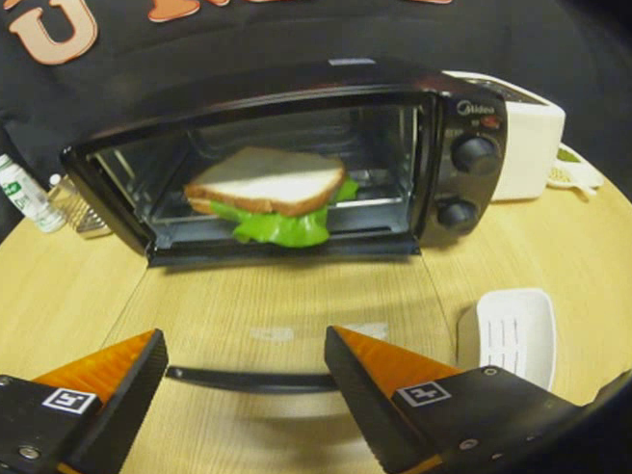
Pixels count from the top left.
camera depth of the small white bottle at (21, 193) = 13.7 inches
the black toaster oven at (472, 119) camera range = 7.2 inches
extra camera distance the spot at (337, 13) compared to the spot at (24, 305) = 7.4 inches
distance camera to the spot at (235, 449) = 7.2 inches
